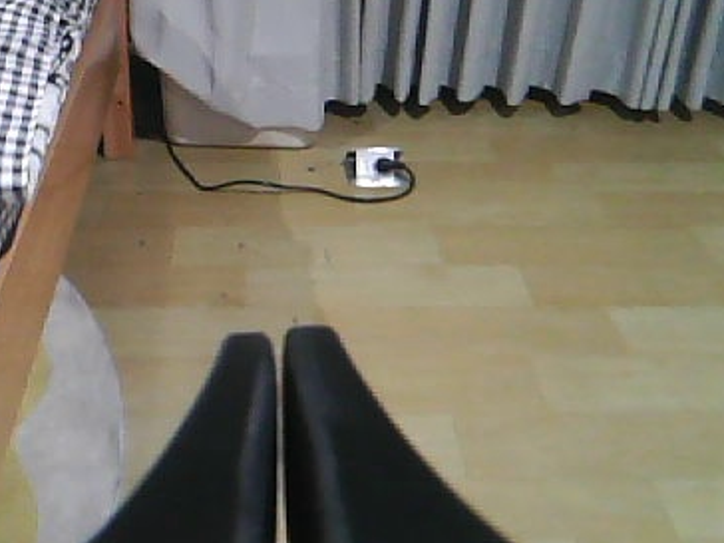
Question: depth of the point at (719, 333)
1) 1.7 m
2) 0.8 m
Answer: 1

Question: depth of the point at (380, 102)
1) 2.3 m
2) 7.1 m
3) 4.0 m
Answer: 1

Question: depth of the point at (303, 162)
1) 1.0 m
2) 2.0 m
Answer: 2

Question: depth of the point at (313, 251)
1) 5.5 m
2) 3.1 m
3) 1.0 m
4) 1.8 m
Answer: 4

